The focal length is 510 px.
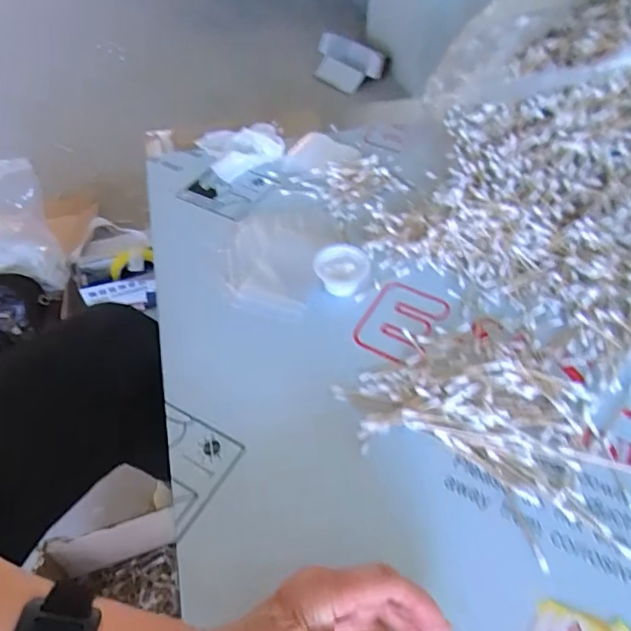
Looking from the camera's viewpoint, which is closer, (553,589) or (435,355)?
(553,589)

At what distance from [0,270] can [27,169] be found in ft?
0.719

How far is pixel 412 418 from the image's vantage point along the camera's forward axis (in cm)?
41.2

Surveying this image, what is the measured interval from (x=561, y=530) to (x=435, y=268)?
26.5 centimetres

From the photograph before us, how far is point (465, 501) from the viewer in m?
0.381

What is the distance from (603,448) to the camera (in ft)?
1.315

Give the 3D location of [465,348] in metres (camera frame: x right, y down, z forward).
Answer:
(0.136, 0.030, 0.462)

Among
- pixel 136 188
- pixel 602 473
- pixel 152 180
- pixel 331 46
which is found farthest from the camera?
pixel 331 46

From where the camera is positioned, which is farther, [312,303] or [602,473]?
[312,303]

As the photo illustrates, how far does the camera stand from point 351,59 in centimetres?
174.0

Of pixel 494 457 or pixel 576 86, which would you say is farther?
pixel 576 86

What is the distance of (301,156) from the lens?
638mm

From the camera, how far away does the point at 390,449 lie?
0.403 m

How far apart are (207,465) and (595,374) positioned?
1.111 feet

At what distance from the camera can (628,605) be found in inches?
13.16

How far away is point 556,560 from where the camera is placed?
352 mm

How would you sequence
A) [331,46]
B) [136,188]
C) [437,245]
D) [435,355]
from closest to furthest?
1. [435,355]
2. [437,245]
3. [136,188]
4. [331,46]

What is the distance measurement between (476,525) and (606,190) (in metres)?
0.355

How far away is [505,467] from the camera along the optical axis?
0.390 meters

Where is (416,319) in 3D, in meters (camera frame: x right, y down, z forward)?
(0.098, 0.003, 0.492)

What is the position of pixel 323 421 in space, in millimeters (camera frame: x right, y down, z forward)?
(7, 87, 415)

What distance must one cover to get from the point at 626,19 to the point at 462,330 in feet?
1.019

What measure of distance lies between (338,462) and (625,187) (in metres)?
0.395
